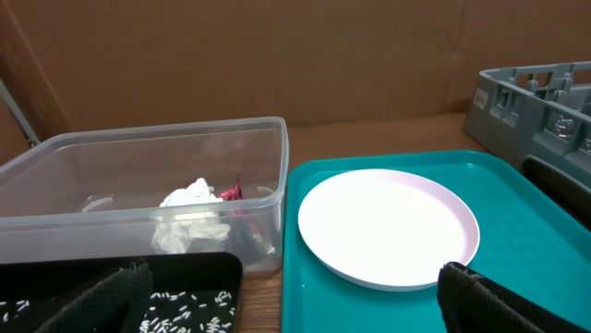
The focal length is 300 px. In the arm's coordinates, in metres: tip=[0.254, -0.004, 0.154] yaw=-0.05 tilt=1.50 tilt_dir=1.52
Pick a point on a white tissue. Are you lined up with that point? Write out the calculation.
White tissue: pixel (181, 228)
Where the gripper would land if lowered straight down: below the picture
Gap right in the picture ≈ -0.101 m
Gap up in the picture ≈ 0.127 m
Picture right, in the arm's axes = (cos(yaw), sin(yaw)) = (cos(-0.05), sin(-0.05)) = (0.999, -0.050)
Picture up, in the arm's axes = (-sin(yaw), cos(yaw)) = (0.050, 0.999)
Move = gap right · picture right + gap up · picture up = -0.101 · (0.999, -0.050) + 0.127 · (0.050, 0.999) = (-0.095, 0.132) m
New position = tip + move = (0.254, -0.004) + (-0.095, 0.132) = (0.159, 0.128) m
Distance to move = √((-0.095)² + 0.132²) = 0.163 m
Lined up (within 0.02 m)? 0.163 ≥ 0.02, so no
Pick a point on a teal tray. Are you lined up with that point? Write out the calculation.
Teal tray: pixel (534, 251)
Where the gripper would land if lowered straight down: below the picture
Gap right in the picture ≈ 0.229 m
Gap up in the picture ≈ 0.149 m
Picture right, in the arm's axes = (cos(yaw), sin(yaw)) = (cos(-0.05), sin(-0.05)) = (0.999, -0.050)
Picture up, in the arm's axes = (-sin(yaw), cos(yaw)) = (0.050, 0.999)
Move = gap right · picture right + gap up · picture up = 0.229 · (0.999, -0.050) + 0.149 · (0.050, 0.999) = (0.236, 0.137) m
New position = tip + move = (0.254, -0.004) + (0.236, 0.137) = (0.490, 0.133) m
Distance to move = √(0.236² + 0.137²) = 0.273 m
Lined up (within 0.02 m)? 0.273 ≥ 0.02, so no
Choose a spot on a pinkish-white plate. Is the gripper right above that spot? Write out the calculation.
Pinkish-white plate: pixel (389, 226)
Where the gripper would land if lowered straight down: below the picture
Gap right in the picture ≈ 0.096 m
Gap up in the picture ≈ 0.194 m
Picture right, in the arm's axes = (cos(yaw), sin(yaw)) = (cos(-0.05), sin(-0.05)) = (0.999, -0.050)
Picture up, in the arm's axes = (-sin(yaw), cos(yaw)) = (0.050, 0.999)
Move = gap right · picture right + gap up · picture up = 0.096 · (0.999, -0.050) + 0.194 · (0.050, 0.999) = (0.106, 0.189) m
New position = tip + move = (0.254, -0.004) + (0.106, 0.189) = (0.360, 0.185) m
Distance to move = √(0.106² + 0.189²) = 0.217 m
Lined up (within 0.02 m)? 0.217 ≥ 0.02, so no
